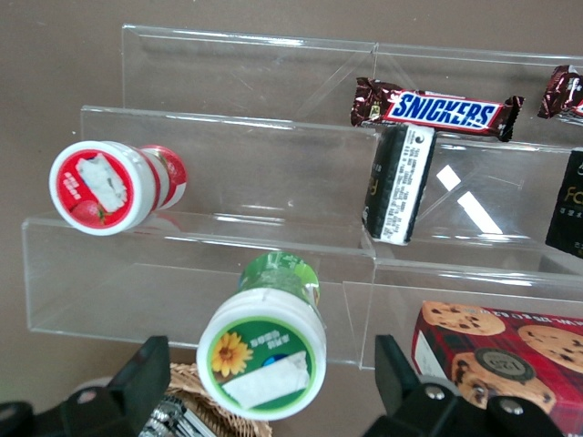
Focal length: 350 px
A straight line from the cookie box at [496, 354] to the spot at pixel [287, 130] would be 0.264 m long.
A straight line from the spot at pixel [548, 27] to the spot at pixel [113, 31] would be 0.418 m long.
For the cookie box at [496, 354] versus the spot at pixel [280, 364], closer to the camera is the spot at pixel [280, 364].
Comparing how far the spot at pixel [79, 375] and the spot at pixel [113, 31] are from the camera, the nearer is the spot at pixel [113, 31].
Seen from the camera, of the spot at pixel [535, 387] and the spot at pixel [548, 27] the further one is the spot at pixel [548, 27].
